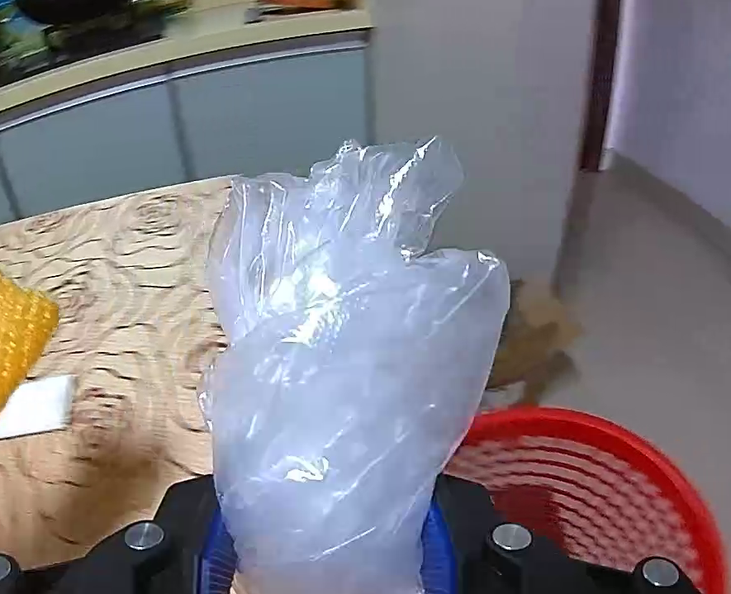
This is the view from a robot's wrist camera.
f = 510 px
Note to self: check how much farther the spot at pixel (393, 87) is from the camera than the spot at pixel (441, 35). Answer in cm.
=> 19.1 cm
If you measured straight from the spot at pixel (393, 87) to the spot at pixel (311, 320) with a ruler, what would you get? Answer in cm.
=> 86.4 cm
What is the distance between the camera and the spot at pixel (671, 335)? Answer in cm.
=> 126.9 cm
